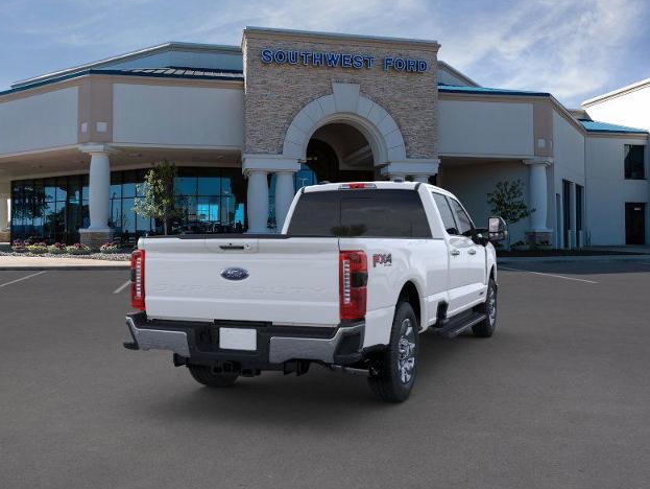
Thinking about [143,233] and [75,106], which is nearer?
[75,106]

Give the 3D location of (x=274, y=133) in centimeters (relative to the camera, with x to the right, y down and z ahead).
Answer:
(-226, -501, 2827)

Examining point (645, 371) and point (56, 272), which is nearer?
point (645, 371)

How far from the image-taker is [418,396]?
5677 millimetres

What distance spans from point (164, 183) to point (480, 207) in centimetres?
1747

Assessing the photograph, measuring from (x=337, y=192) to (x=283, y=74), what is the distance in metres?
22.0

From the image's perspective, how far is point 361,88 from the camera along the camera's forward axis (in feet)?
94.9

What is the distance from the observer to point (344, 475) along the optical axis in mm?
3815

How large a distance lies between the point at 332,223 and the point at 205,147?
23.1m

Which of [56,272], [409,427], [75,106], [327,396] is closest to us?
[409,427]

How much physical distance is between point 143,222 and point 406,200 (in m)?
30.5

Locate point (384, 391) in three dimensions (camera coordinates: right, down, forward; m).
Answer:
(0.51, 1.25, 5.35)

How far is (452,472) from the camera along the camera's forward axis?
3867 mm

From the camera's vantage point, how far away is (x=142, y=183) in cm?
3572

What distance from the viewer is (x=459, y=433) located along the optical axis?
15.2 ft

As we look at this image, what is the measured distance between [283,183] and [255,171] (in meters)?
1.37

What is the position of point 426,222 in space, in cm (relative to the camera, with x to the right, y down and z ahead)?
(112, -25, 696)

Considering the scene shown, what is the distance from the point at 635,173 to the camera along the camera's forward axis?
4310 cm

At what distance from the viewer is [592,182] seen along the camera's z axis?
137ft

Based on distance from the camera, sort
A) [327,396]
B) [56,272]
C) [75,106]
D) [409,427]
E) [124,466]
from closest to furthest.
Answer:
[124,466]
[409,427]
[327,396]
[56,272]
[75,106]

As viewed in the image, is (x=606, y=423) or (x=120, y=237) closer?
(x=606, y=423)

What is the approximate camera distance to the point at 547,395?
5676mm

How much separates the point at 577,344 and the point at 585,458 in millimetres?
4367
